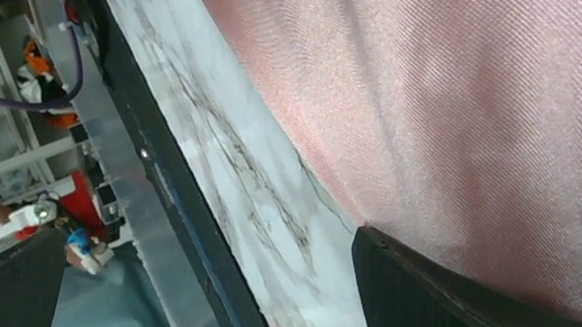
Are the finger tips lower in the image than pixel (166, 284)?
No
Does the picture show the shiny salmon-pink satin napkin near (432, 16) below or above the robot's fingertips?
Above
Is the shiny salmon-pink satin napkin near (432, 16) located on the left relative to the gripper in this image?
No
